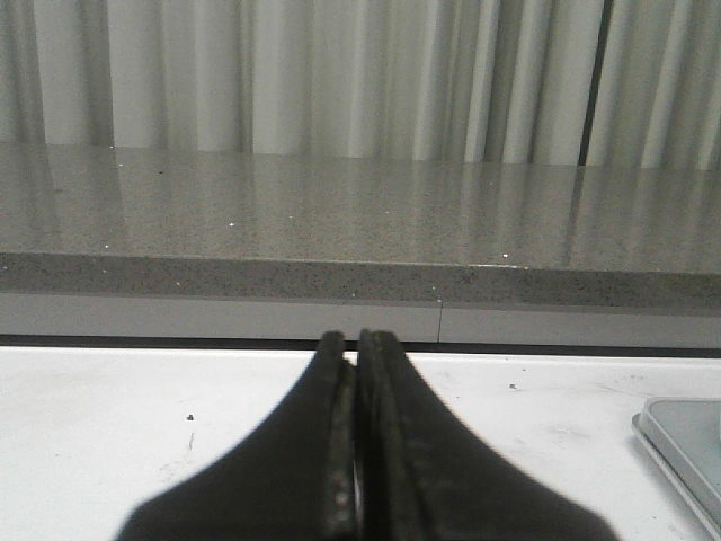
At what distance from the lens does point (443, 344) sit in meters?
0.58

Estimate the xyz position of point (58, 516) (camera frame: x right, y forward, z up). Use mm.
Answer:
(-186, 340, -166)

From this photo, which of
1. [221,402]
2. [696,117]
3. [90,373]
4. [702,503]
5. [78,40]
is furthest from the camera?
[696,117]

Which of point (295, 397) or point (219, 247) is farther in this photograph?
point (219, 247)

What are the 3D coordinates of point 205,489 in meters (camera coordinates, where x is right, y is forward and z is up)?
(-0.017, 0.061, -0.027)

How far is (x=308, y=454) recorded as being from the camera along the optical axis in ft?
0.23

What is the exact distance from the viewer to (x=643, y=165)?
1155mm

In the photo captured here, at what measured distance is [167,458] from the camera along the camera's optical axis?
394 millimetres

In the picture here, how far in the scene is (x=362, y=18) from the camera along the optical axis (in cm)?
103.1

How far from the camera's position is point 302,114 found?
1114 mm

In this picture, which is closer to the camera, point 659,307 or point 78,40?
point 659,307

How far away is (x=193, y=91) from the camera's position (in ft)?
3.44

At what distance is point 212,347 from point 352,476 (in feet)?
1.64

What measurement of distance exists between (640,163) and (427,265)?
83.9 cm

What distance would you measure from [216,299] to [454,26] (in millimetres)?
787

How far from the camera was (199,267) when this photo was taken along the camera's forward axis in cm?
52.1

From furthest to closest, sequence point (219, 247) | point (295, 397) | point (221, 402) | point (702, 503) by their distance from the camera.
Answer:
1. point (219, 247)
2. point (221, 402)
3. point (702, 503)
4. point (295, 397)

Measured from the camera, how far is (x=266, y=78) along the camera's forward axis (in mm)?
1055

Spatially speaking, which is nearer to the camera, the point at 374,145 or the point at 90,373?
the point at 90,373

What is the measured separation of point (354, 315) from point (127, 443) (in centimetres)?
22.9

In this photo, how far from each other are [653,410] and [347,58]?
85.0cm

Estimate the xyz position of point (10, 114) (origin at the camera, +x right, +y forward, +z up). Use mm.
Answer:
(-657, 1043, 245)

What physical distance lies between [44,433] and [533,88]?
39.74 inches
